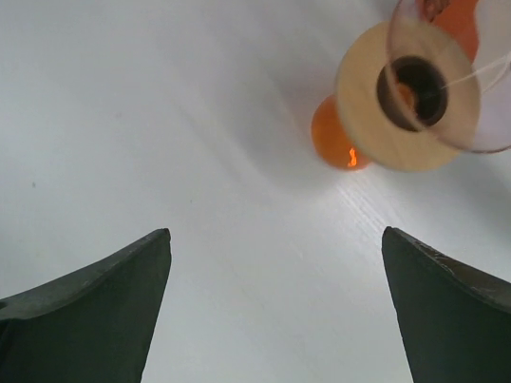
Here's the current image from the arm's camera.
the orange label at [446, 3] along-axis offset from the fingertips: 0.223 meters
the orange label at [446, 3] left or right of hand: right
